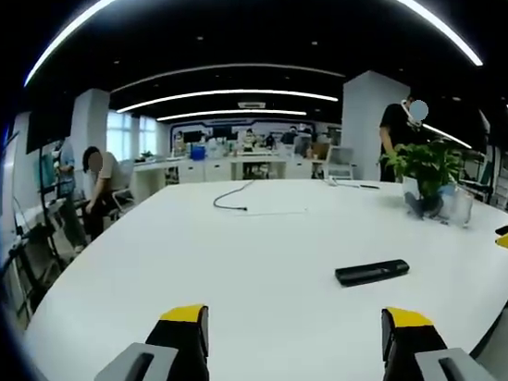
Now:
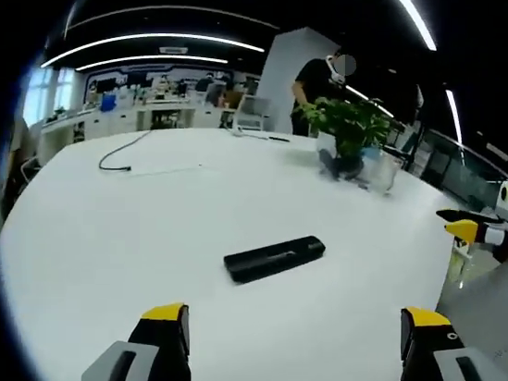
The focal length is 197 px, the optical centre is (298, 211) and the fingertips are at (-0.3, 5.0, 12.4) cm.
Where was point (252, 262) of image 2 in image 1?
[355, 274]
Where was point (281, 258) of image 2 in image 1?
[376, 273]
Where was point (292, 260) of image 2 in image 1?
[385, 274]
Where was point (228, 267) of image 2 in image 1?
[338, 276]
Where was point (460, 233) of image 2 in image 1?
out of view
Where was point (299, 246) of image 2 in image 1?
[390, 265]
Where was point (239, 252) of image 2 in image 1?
[345, 267]
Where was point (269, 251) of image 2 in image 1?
[368, 268]
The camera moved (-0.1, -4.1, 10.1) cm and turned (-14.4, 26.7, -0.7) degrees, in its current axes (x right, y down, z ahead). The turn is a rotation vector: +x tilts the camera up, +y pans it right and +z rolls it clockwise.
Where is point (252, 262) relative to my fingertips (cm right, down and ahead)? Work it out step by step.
Match in image 1: (355, 274)
Lens distortion: too large to triangulate
Estimated depth ≈ 23.7 cm
Right of the camera ≈ -5.9 cm
Down from the camera ≈ 6.4 cm
Offset = (right, down, depth) − fingertips = (-5.9, 6.4, 23.7) − (-0.3, 5.0, 12.4) = (-5.6, 1.4, 11.3) cm
If I closed now, would that point be between the fingertips? no
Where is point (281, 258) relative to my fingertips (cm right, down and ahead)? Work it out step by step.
Match in image 1: (376, 273)
Lens distortion: too large to triangulate
Estimated depth ≈ 25.7 cm
Right of the camera ≈ -2.3 cm
Down from the camera ≈ 6.3 cm
Offset = (right, down, depth) − fingertips = (-2.3, 6.3, 25.7) − (-0.3, 5.0, 12.4) = (-2.0, 1.3, 13.3) cm
If I closed now, would that point be between the fingertips? no
